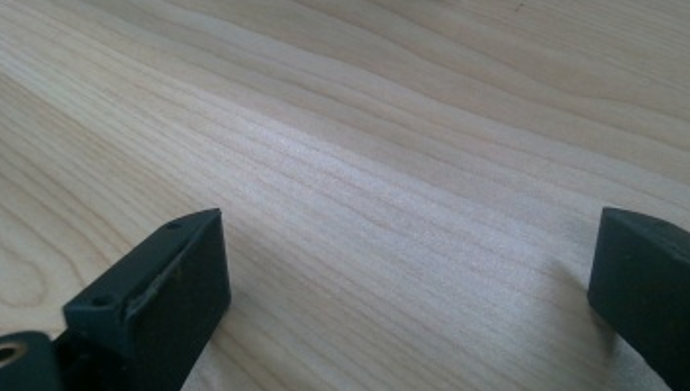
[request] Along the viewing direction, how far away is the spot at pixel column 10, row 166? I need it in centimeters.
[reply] Maybe 12.6 centimeters.
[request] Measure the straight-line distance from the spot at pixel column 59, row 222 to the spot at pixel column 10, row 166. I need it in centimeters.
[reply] The distance is about 2.7 centimeters.
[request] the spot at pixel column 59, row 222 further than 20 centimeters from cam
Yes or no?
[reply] no
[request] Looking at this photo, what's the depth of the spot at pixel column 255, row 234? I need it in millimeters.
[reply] The depth is 110 millimeters.
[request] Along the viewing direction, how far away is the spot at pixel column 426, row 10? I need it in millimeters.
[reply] I'd estimate 155 millimeters.
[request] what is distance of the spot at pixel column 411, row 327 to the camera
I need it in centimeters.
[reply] Around 9.5 centimeters.
